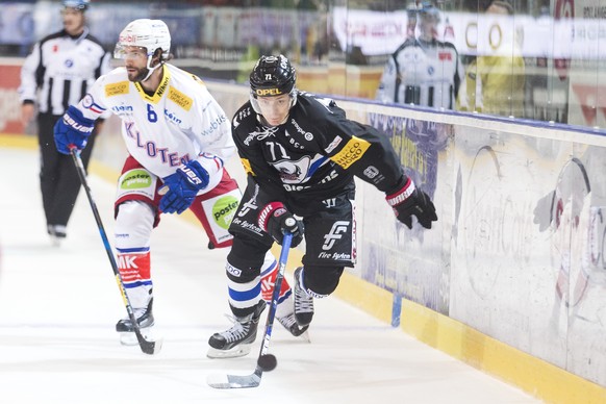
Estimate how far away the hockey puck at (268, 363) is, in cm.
964.8
